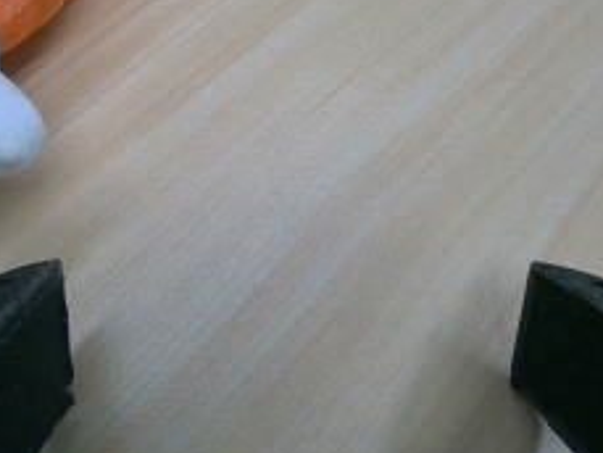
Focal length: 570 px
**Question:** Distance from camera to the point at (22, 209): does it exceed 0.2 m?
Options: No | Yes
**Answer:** No

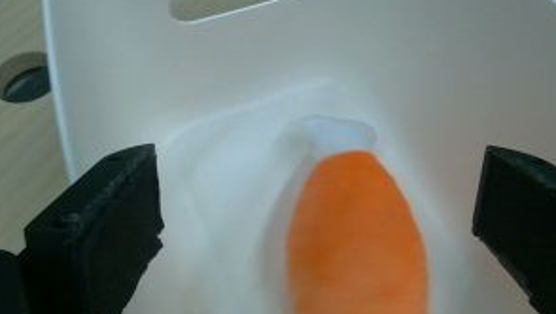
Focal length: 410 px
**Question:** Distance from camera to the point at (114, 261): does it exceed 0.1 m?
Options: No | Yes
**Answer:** No

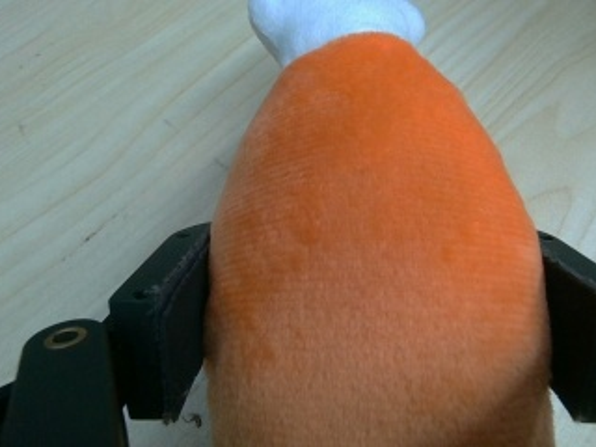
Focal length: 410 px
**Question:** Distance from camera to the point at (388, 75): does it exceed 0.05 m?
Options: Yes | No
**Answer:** Yes

